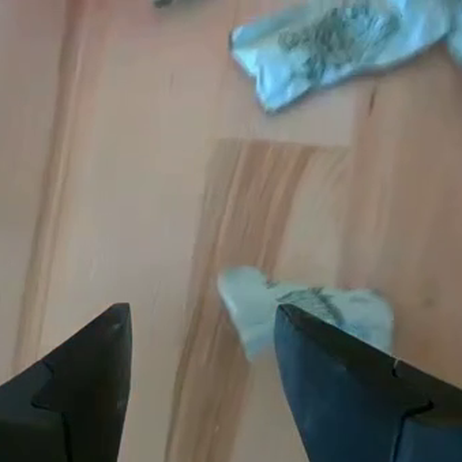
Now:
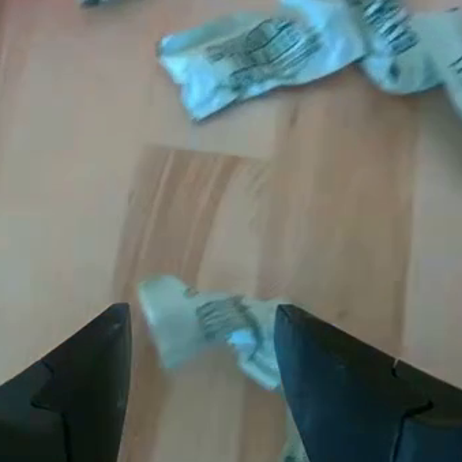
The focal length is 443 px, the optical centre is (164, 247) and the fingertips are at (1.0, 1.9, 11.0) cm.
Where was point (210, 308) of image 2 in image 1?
[290, 299]
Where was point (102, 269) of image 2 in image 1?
[180, 262]
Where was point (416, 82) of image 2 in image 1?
out of view
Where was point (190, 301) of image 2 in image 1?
[269, 292]
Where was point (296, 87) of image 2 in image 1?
[375, 71]
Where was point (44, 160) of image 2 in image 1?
[120, 158]
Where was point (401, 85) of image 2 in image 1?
out of view
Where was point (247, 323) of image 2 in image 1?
[329, 314]
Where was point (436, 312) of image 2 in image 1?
out of view
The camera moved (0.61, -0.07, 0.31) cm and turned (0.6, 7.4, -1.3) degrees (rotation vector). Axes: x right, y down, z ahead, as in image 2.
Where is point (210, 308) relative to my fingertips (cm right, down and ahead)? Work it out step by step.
Same point in image 1: (290, 299)
Lens distortion: small
Without the rotation = (290, 299) rotated by (-0.6, -7.4, 1.3) degrees = (229, 304)
Shift in x = 229 − 210 = 19 px
Pixels from centre = 229 − 164 = 65 px
Depth = (focal length × move right − pixels from centre × move ahead) ÷ shift = (443 × 0.61 − 65 × 0.31) ÷ 19 = (270.23 − 20.15) ÷ 19 = 250.08 ÷ 19 = 13.2 cm
Right of the camera = (x − centre x) × depth ÷ focal length = (210 − 164) × 13.2 ÷ 443 = 1.4 cm
Down from the camera = (y − centre y) × depth ÷ focal length = (308 − 247) × 13.2 ÷ 443 = 1.8 cm
Offset = (right, down, depth) − fingertips = (1.4, 1.8, 13.2) − (1.0, 1.9, 11.0) = (0.4, -0.1, 2.2) cm
Would closing now pinch that exact spot? no
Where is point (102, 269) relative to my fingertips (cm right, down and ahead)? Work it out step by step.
Same point in image 1: (180, 262)
Lens distortion: small
Without the rotation = (180, 262) rotated by (-0.6, -7.4, 1.3) degrees = (122, 266)
Shift in x = 122 − 102 = 20 px
Pixels from centre = 122 − 164 = -42 px
Depth = (focal length × move right − pixels from centre × move ahead) ÷ shift = (443 × 0.61 − (-42) × 0.31) ÷ 20 = (270.23 − (-13.02)) ÷ 20 = 283.25 ÷ 20 = 14.2 cm
Right of the camera = (x − centre x) × depth ÷ focal length = (102 − 164) × 14.2 ÷ 443 = -2.0 cm
Down from the camera = (y − centre y) × depth ÷ focal length = (269 − 247) × 14.2 ÷ 443 = 0.7 cm
Offset = (right, down, depth) − fingertips = (-2.0, 0.7, 14.2) − (1.0, 1.9, 11.0) = (-3.0, -1.2, 3.2) cm
Would closing now pinch that exact spot? no
